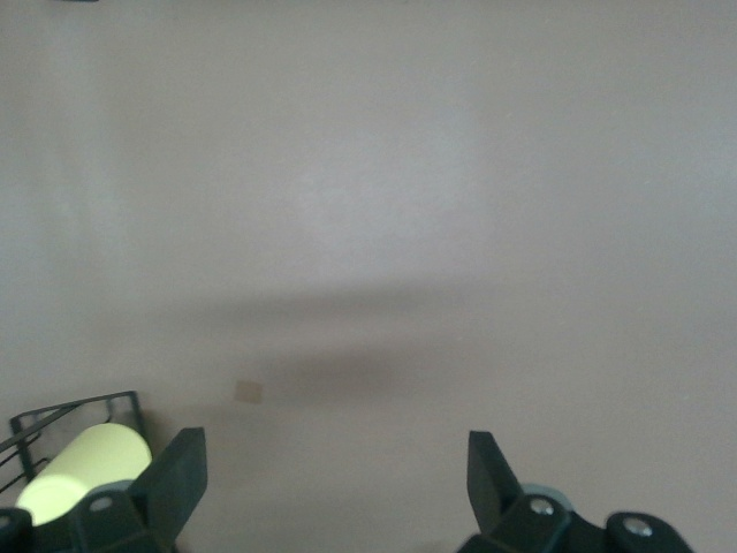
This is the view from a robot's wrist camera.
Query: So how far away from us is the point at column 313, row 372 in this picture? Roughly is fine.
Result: 19 inches
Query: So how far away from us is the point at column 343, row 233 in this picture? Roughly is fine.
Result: 19 inches
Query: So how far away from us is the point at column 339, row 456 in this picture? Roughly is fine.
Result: 20 inches
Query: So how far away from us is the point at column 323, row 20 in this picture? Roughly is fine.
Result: 18 inches
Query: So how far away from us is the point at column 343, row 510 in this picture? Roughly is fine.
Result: 20 inches
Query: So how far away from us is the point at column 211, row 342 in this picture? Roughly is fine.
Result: 19 inches
